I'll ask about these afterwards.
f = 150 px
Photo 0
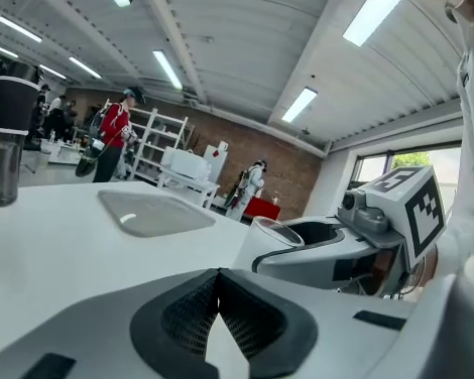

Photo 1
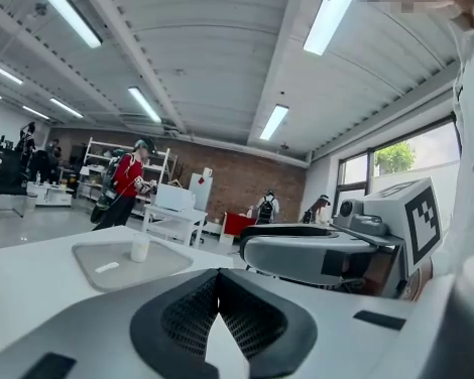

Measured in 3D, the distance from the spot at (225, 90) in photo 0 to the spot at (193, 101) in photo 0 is 1.0 metres.
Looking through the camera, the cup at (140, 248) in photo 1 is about 0.4 metres away.
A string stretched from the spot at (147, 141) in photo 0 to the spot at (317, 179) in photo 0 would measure 5.1 metres.
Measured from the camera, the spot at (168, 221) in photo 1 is 1.8 metres away.
